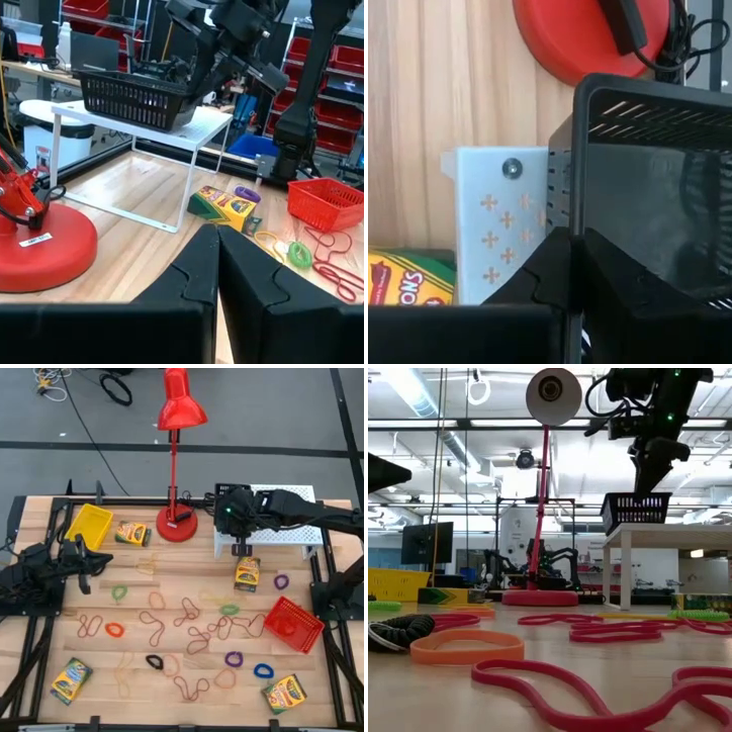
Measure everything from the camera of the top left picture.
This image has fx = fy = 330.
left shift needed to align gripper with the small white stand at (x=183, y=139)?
yes
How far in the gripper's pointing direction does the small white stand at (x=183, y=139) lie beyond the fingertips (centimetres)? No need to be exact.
32
